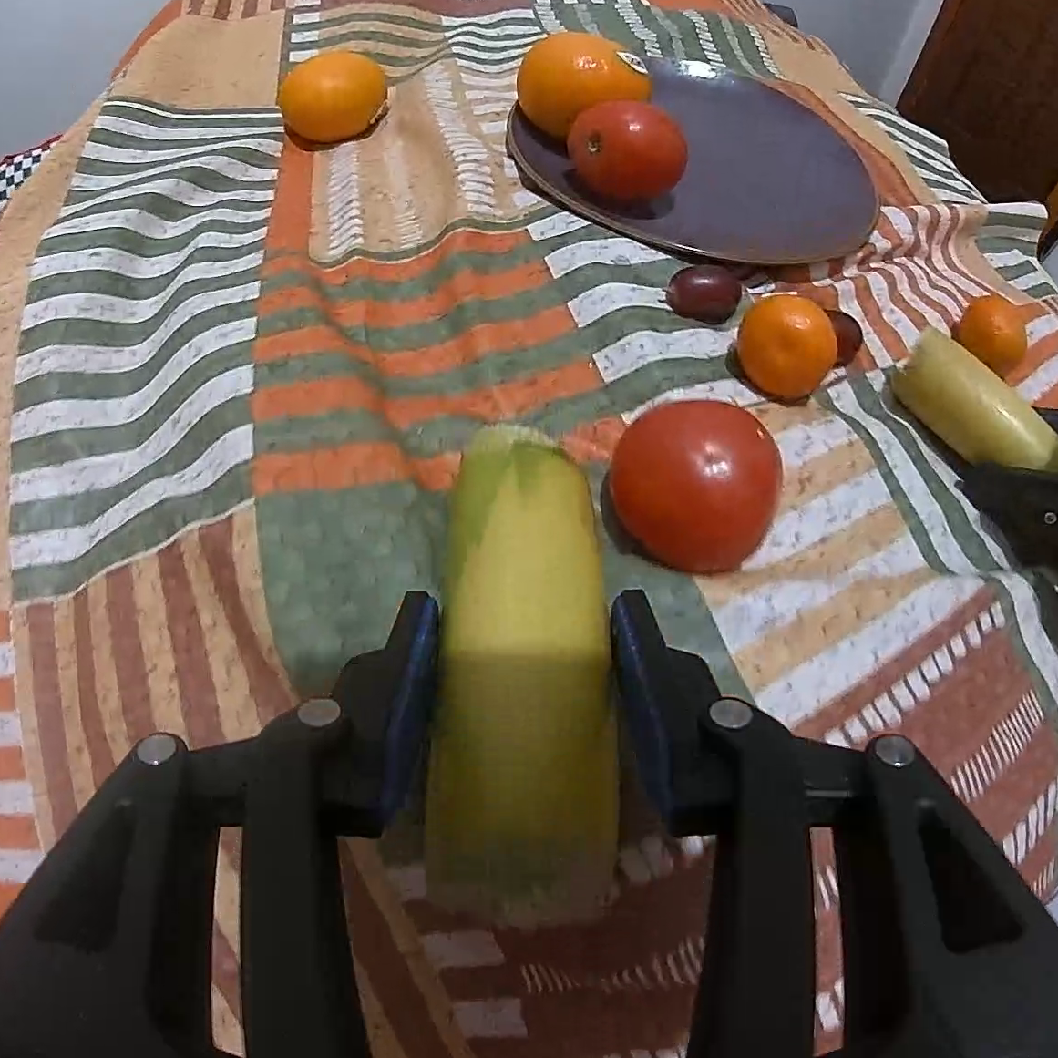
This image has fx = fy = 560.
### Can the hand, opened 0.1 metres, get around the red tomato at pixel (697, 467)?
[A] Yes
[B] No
[A]

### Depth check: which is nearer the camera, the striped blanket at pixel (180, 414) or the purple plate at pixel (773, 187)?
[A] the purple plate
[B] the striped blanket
[B]

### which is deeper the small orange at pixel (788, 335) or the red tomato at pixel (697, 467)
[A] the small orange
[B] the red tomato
[A]

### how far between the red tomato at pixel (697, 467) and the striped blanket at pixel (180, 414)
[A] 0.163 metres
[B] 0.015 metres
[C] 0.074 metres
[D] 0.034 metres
[A]

